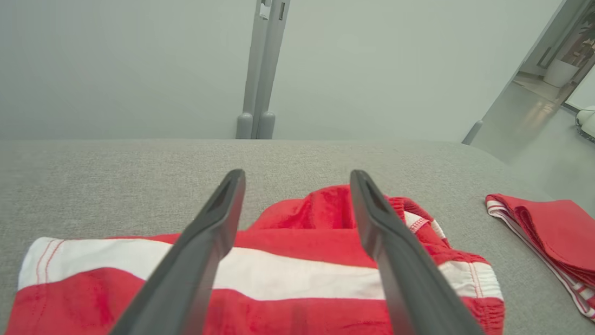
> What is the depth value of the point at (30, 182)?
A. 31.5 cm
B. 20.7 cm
B
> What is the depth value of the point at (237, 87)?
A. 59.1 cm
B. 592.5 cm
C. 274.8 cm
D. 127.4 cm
A
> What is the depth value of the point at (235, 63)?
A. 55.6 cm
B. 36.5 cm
A
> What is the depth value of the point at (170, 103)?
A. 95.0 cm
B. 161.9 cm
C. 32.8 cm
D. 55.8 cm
D
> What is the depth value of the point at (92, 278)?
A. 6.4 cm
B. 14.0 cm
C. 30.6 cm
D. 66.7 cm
B
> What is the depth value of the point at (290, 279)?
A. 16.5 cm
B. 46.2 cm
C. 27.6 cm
A
